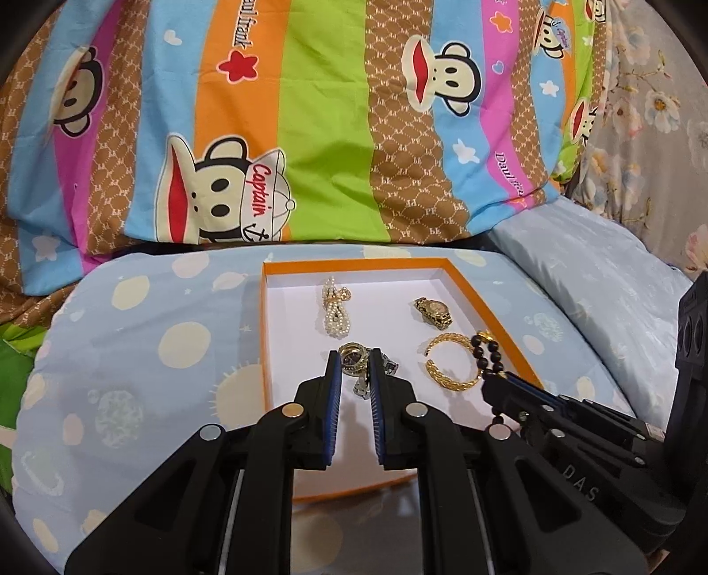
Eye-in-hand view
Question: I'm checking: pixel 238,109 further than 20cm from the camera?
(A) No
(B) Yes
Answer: B

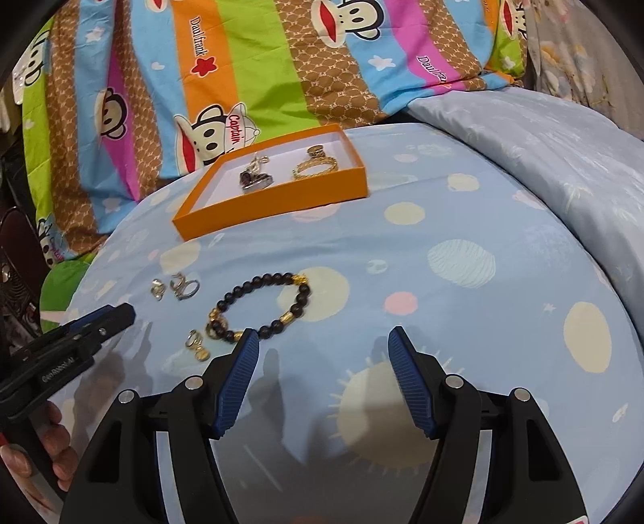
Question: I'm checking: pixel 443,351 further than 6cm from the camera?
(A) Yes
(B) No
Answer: A

